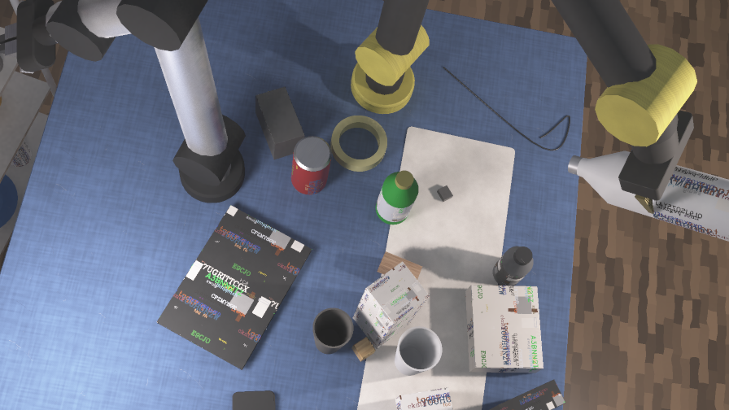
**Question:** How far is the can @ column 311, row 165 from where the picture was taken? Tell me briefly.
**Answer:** Roughly 1.55 meters.

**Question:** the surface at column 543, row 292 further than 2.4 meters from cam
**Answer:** No.

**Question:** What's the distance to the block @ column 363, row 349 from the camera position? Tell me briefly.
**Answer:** Approximately 1.54 meters.

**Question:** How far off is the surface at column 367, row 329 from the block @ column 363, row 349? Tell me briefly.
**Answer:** Estimated: 0.03 meters.

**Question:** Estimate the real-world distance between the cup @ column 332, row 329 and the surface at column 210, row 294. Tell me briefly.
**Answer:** Roughly 0.22 meters in a straight line.

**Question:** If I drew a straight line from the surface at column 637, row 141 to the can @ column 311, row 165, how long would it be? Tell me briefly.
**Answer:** Just about 0.57 meters.

